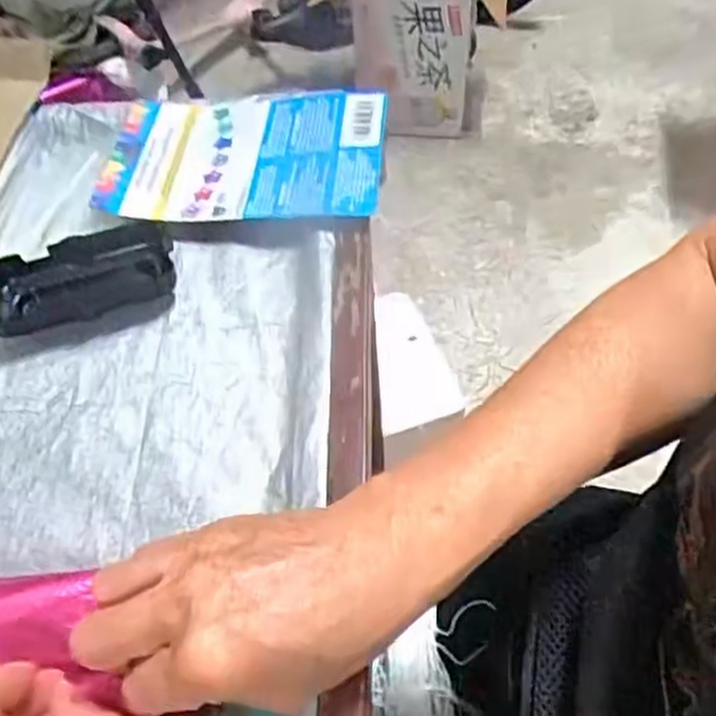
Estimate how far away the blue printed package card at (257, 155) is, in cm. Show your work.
Edge pixels: (106, 162), (384, 155)
Physical size ≈ 18.4 cm
Size in pixels = √((384 - 106)² + (162 - 155)²) = 278 px
Focal length ≈ 740 px
Distance = focal length × physical size / size in pixels = 740 × 18.4 / 278 = 49.0 cm
